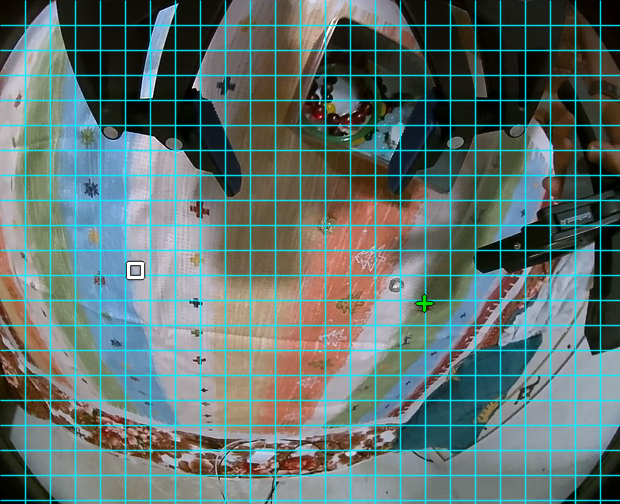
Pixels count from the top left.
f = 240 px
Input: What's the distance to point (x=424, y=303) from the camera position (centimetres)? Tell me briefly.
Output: 33.4cm.
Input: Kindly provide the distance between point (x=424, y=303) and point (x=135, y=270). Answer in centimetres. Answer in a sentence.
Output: They're about 39.7cm apart.
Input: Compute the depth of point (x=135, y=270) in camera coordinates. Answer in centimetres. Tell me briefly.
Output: Around 21.3cm.
